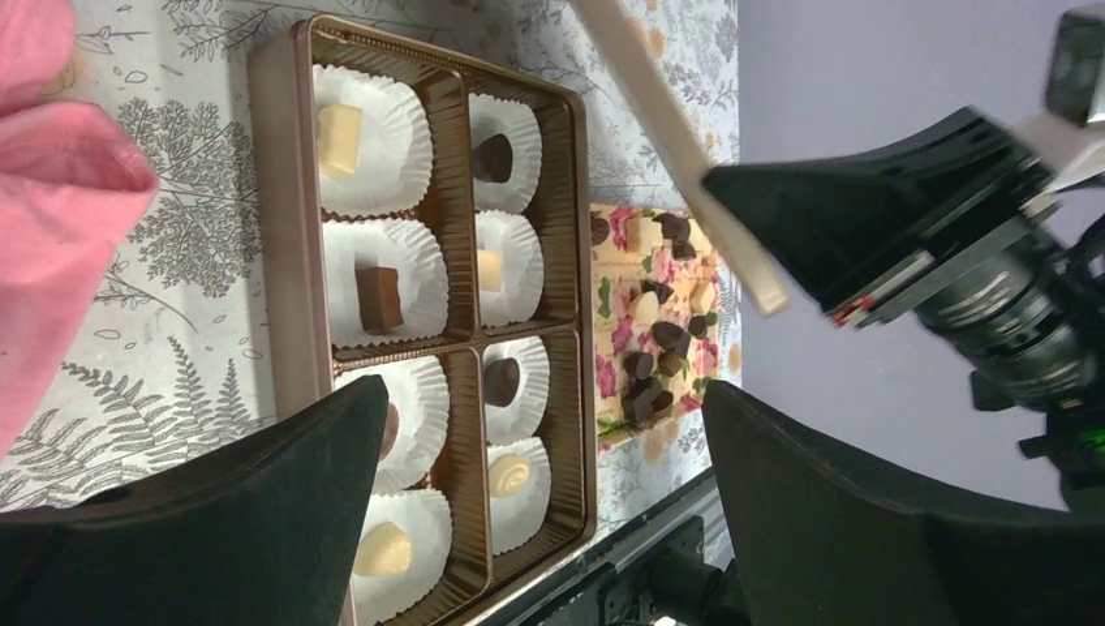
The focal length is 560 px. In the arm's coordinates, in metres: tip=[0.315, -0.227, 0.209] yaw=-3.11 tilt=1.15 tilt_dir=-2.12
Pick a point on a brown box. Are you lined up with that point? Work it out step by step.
Brown box: pixel (443, 74)
Spot straight below the gripper: (240, 354)
Gap right in the image ~ 0.088 m
Gap up in the image ~ 0.154 m
Image right, in the arm's axes = (cos(yaw), sin(yaw)) = (cos(-3.11), sin(-3.11)) = (-1.000, -0.032)
Image up, in the arm's axes = (-sin(yaw), cos(yaw)) = (0.032, -1.000)
Move = gap right * image right + gap up * image up = 0.088 * (-1.000, -0.032) + 0.154 * (0.032, -1.000) = (-0.083, -0.157) m
Target = tip + move = (0.315, -0.227) + (-0.083, -0.157) = (0.232, -0.384) m
Distance to move = sqrt((-0.083)**2 + (-0.157)**2) = 0.178 m
Lined up (within 0.02 m)? 0.178 >= 0.02, so no
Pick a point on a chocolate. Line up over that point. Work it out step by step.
Chocolate: pixel (501, 372)
Spot straight below the gripper: (240, 354)
Gap right in the image ~ 0.163 m
Gap up in the image ~ -0.020 m
Image right, in the arm's axes = (cos(yaw), sin(yaw)) = (cos(-3.11), sin(-3.11)) = (-1.000, -0.032)
Image up, in the arm's axes = (-sin(yaw), cos(yaw)) = (0.032, -1.000)
Move = gap right * image right + gap up * image up = 0.163 * (-1.000, -0.032) + (-0.020) * (0.032, -1.000) = (-0.164, 0.015) m
Target = tip + move = (0.315, -0.227) + (-0.164, 0.015) = (0.151, -0.212) m
Distance to move = sqrt((-0.164)**2 + 0.015**2) = 0.165 m
Already lined up (within 0.02 m)? 0.165 >= 0.02, so no
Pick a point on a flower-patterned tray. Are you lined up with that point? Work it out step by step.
Flower-patterned tray: pixel (623, 266)
Spot straight below the gripper: (240, 354)
Gap right in the image ~ 0.329 m
Gap up in the image ~ 0.065 m
Image right, in the arm's axes = (cos(yaw), sin(yaw)) = (cos(-3.11), sin(-3.11)) = (-1.000, -0.032)
Image up, in the arm's axes = (-sin(yaw), cos(yaw)) = (0.032, -1.000)
Move = gap right * image right + gap up * image up = 0.329 * (-1.000, -0.032) + 0.065 * (0.032, -1.000) = (-0.327, -0.076) m
Target = tip + move = (0.315, -0.227) + (-0.327, -0.076) = (-0.012, -0.303) m
Distance to move = sqrt((-0.327)**2 + (-0.076)**2) = 0.336 m
Lined up (within 0.02 m)? 0.336 >= 0.02, so no
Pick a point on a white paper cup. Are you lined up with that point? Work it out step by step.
White paper cup: pixel (378, 241)
Spot straight below the gripper: (240, 354)
Gap right in the image ~ 0.070 m
Gap up in the image ~ 0.062 m
Image right, in the arm's axes = (cos(yaw), sin(yaw)) = (cos(-3.11), sin(-3.11)) = (-1.000, -0.032)
Image up, in the arm's axes = (-sin(yaw), cos(yaw)) = (0.032, -1.000)
Move = gap right * image right + gap up * image up = 0.070 * (-1.000, -0.032) + 0.062 * (0.032, -1.000) = (-0.068, -0.064) m
Target = tip + move = (0.315, -0.227) + (-0.068, -0.064) = (0.247, -0.291) m
Distance to move = sqrt((-0.068)**2 + (-0.064)**2) = 0.093 m
Lined up (within 0.02 m)? 0.093 >= 0.02, so no
